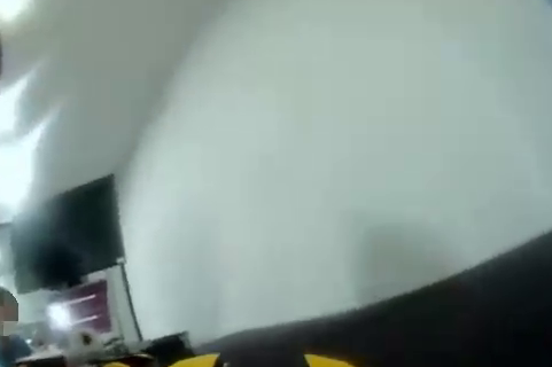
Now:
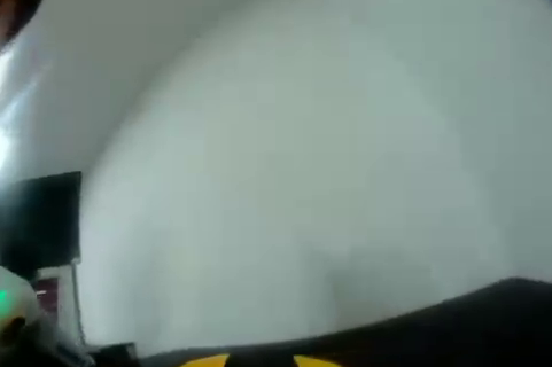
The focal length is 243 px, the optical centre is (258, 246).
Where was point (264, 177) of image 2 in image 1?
[295, 150]
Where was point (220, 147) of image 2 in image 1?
[247, 127]
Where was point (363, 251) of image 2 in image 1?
[405, 214]
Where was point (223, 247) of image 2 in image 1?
[264, 225]
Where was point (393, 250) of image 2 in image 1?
[434, 210]
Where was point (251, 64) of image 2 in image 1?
[261, 42]
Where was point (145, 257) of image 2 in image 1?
[188, 246]
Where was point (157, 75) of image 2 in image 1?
[169, 69]
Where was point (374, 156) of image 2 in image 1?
[402, 114]
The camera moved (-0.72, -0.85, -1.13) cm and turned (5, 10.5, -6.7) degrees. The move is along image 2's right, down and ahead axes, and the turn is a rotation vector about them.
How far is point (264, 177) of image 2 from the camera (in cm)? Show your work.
In image 1: (295, 150)
Lens distortion: too large to triangulate
Depth by eye ≈ 77.6 cm
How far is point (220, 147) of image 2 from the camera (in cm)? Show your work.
In image 1: (247, 127)
Lens distortion: too large to triangulate
Depth by eye ≈ 89.4 cm
